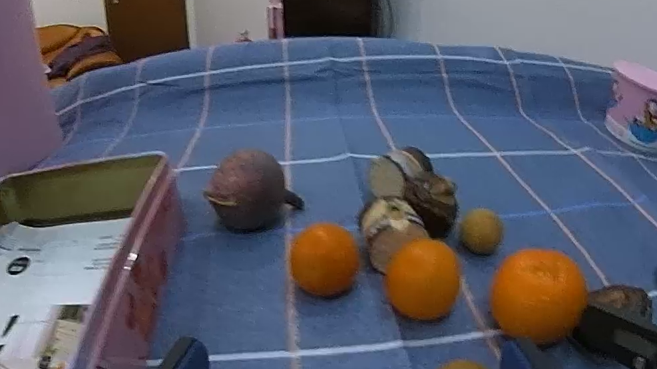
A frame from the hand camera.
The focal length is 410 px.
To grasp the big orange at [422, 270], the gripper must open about 34 mm.
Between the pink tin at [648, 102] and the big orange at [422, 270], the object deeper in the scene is the pink tin.
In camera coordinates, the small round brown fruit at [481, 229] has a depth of 220 mm.
